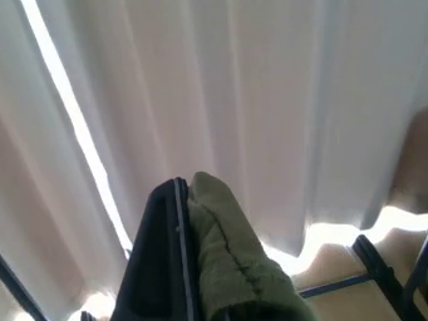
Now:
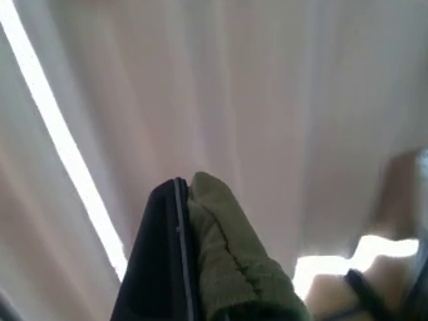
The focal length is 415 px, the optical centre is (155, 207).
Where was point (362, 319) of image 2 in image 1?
[367, 287]
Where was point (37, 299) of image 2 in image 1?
[18, 234]
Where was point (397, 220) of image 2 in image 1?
[417, 186]
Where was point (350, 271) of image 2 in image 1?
[359, 237]
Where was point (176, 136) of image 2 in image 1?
[166, 49]
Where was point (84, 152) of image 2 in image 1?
[62, 54]
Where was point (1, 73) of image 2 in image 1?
out of view
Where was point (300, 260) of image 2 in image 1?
[308, 227]
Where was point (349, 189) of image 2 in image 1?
[361, 142]
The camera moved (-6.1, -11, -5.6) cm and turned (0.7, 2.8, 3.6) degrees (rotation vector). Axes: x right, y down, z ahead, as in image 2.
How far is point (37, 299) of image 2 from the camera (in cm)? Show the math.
In image 1: (18, 234)
Lens distortion: small
Without the rotation = (18, 234) rotated by (-0.7, -2.8, -3.6) degrees = (-3, 249)
Disparity in y = 249 - 299 = -50 px
Pixels from centre = 249 - 207 = 42 px
Depth = (focal length × move down - pixels from centre × move ahead) / disparity = (415 × (-11) - 42 × (-5.6)) / (-50) = (-4565 - (-235.2)) / (-50) = -4329.8 / (-50) = 86.6 cm
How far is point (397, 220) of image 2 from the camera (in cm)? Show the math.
In image 1: (417, 186)
Lens distortion: small
Without the rotation = (417, 186) rotated by (-0.7, -2.8, -3.6) degrees = (388, 176)
Disparity in y = 176 - 220 = -44 px
Pixels from centre = 176 - 207 = -31 px
Depth = (focal length × move down - pixels from centre × move ahead) / disparity = (415 × (-11) - (-31) × (-5.6)) / (-44) = (-4565 - 173.6) / (-44) = -4738.6 / (-44) = 107.7 cm
